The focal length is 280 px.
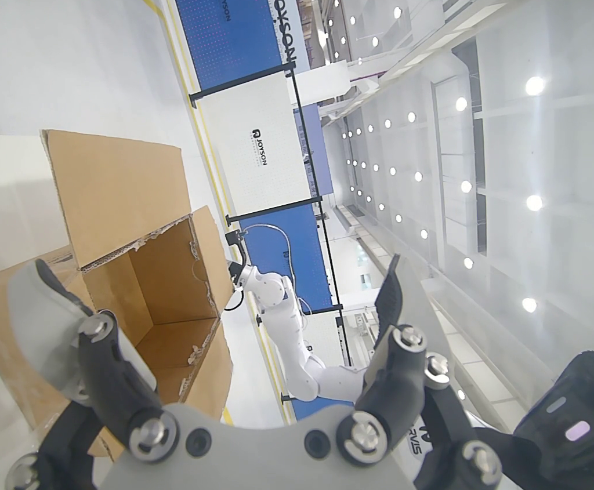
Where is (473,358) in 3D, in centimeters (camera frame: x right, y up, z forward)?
(346.5, -222.7, 575.9)

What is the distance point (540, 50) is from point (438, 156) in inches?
92.92

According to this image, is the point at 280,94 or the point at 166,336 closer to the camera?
the point at 166,336

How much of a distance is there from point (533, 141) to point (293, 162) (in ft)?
12.507

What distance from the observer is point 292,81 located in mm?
2828

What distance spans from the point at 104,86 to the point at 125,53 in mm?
522

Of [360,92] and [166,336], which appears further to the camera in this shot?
[360,92]

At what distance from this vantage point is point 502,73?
4.522 m

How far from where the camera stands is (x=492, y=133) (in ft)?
16.041

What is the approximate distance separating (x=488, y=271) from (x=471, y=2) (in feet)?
14.811

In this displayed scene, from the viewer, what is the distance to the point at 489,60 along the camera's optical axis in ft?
15.366

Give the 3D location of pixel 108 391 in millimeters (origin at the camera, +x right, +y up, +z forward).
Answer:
(-48, -38, 63)

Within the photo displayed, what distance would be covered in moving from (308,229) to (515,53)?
13.966ft

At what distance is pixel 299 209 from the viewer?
3195mm

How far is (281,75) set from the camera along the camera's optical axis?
278.6 cm

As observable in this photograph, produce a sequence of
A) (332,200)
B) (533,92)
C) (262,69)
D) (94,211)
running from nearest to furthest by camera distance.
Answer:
(94,211)
(262,69)
(533,92)
(332,200)

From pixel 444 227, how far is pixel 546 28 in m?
3.651

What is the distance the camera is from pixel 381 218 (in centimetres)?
825.5

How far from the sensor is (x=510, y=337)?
521.6 cm

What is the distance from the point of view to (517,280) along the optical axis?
16.406 ft

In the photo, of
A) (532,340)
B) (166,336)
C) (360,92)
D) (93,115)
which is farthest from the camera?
(360,92)

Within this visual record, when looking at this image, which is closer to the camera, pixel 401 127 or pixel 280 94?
pixel 280 94

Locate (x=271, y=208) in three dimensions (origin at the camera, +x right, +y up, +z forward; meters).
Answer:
(-0.289, 0.417, 3.179)
